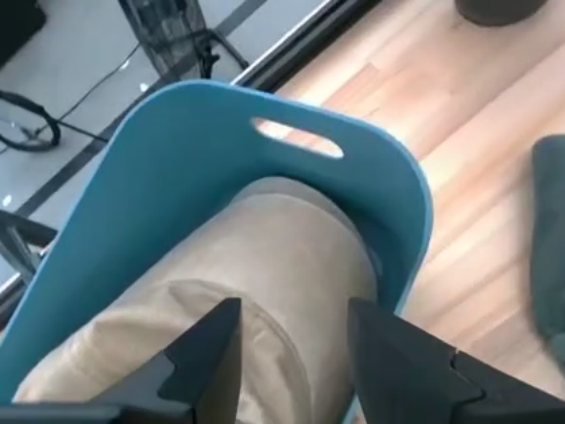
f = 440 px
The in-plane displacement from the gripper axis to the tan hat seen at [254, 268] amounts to 0.5 in to the left and 1.4 in down.
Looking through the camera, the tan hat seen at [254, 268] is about 9.2 in away.
